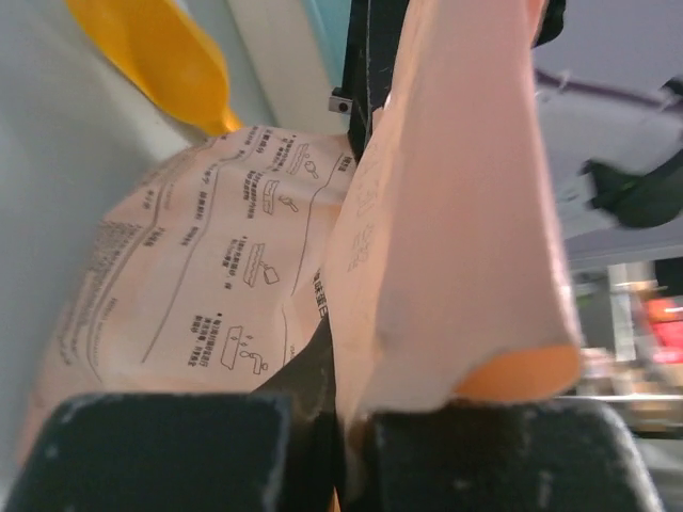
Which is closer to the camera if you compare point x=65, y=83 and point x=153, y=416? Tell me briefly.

Closer: point x=153, y=416

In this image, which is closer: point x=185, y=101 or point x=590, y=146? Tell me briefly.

Pretty sure it's point x=185, y=101.

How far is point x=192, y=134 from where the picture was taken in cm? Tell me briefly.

31.6cm from the camera.

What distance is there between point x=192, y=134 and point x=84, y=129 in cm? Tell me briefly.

About 8.6cm apart.

